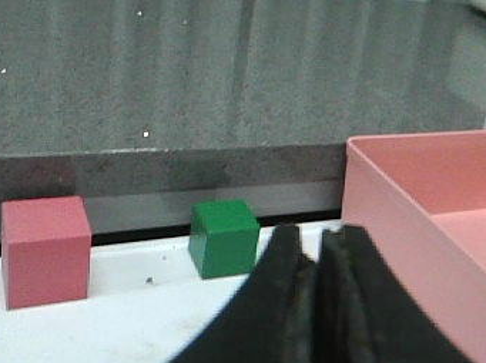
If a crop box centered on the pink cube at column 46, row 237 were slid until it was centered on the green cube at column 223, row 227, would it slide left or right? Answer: Right.
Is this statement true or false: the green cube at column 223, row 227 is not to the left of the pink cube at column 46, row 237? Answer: True.
